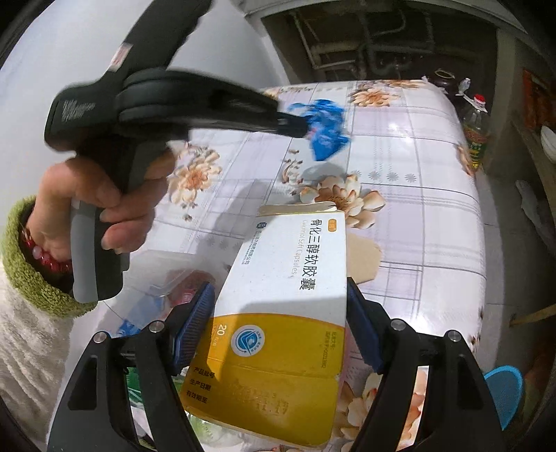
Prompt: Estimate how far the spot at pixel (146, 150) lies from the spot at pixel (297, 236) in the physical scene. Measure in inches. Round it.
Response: 4

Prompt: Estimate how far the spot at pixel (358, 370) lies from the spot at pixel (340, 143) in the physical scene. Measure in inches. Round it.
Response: 8

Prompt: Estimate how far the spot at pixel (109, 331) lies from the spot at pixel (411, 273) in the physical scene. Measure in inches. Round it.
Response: 19

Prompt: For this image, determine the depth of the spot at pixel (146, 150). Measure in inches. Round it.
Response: 4

